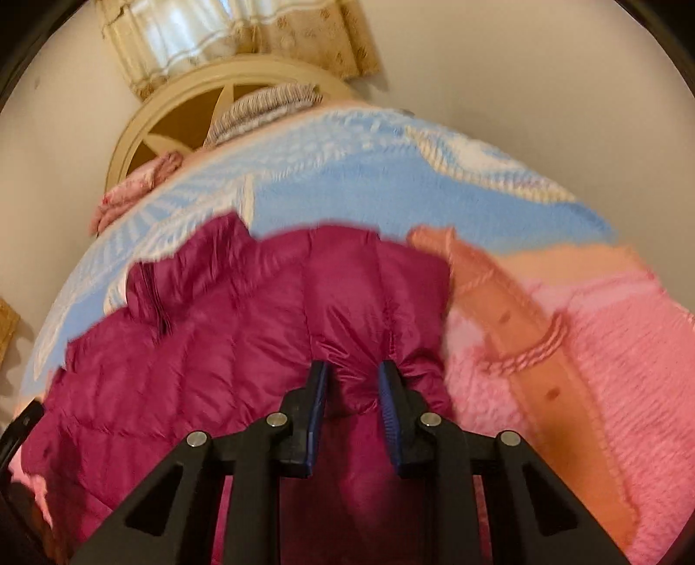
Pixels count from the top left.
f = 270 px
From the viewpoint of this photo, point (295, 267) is 193 mm away.
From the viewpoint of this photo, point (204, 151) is 1066 mm away.
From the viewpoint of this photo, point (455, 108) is 1348 mm away.
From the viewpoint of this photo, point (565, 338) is 119 mm away.
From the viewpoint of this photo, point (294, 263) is 197 mm away.
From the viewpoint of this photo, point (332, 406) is 122 mm away.
